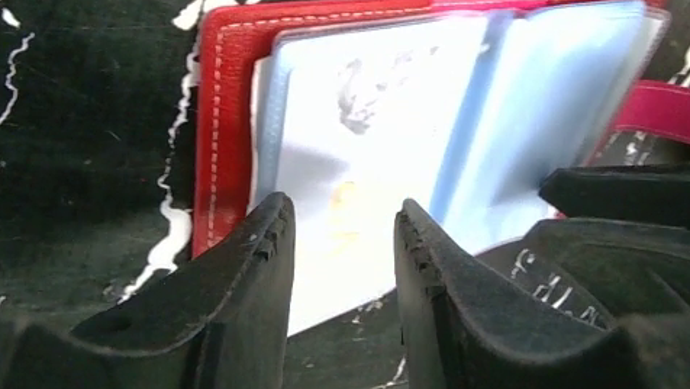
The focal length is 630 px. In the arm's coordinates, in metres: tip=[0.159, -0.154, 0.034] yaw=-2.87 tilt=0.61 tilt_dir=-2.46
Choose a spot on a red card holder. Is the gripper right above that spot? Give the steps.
Red card holder: pixel (241, 29)
Where the gripper would land: (318, 178)
Offset right in the image: about -0.013 m
Offset up in the image: about 0.042 m
Image right, in the arm's axes = (cos(yaw), sin(yaw)) = (cos(-2.87), sin(-2.87)) = (-0.963, -0.268)
Image up, in the arm's axes = (-sin(yaw), cos(yaw)) = (0.268, -0.963)
Move = offset right * image right + offset up * image up = -0.013 * (-0.963, -0.268) + 0.042 * (0.268, -0.963) = (0.024, -0.037) m
Target = tip + move = (0.159, -0.154) + (0.024, -0.037) = (0.183, -0.191) m
Length of the move = sqrt(0.024^2 + (-0.037)^2) = 0.044 m
Lined up (within 0.02 m)? 0.044 >= 0.02, so no
